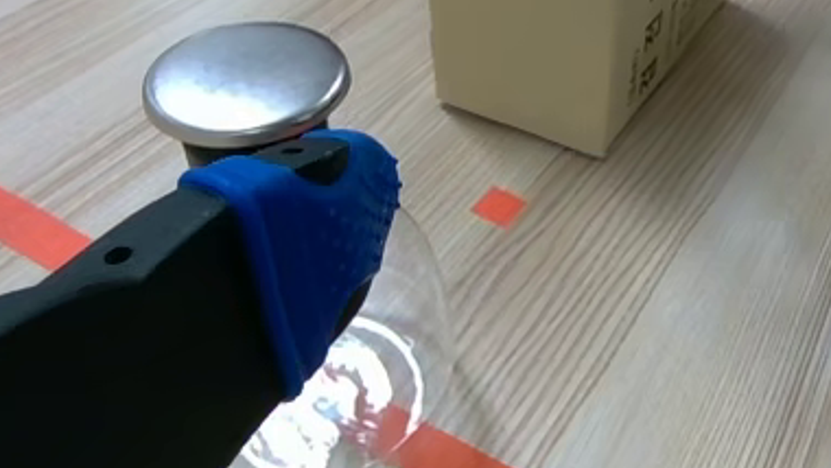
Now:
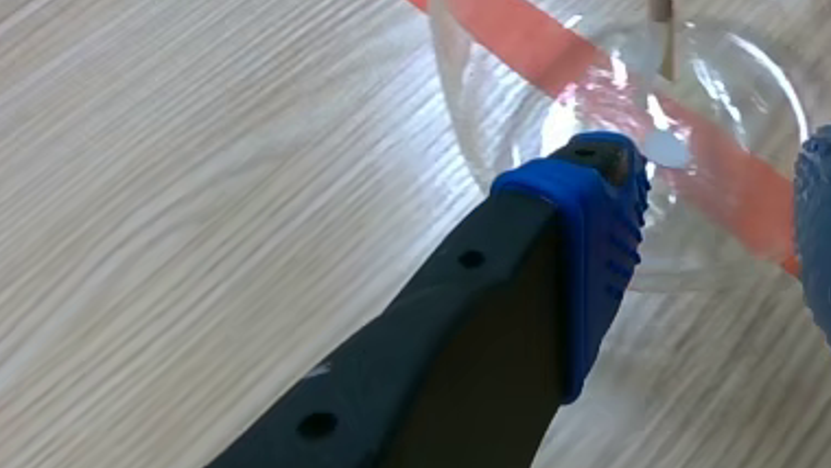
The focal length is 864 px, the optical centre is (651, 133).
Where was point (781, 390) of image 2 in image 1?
out of view
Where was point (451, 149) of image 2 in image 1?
hidden
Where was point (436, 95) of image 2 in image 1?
hidden
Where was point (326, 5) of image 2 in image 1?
hidden
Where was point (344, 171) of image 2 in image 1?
hidden
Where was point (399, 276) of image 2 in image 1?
out of view
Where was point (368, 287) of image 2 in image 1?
out of view
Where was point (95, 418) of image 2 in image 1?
out of view
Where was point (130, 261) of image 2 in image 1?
out of view
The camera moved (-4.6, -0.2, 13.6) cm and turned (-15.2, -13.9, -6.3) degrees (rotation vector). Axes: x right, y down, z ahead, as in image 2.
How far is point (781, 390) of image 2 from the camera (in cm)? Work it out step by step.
In image 1: out of view, so can't triangulate
Estimated depth ~ 18.2 cm
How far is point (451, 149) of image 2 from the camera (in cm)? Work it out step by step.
In image 1: hidden, so can't triangulate
Estimated depth ~ 21.5 cm
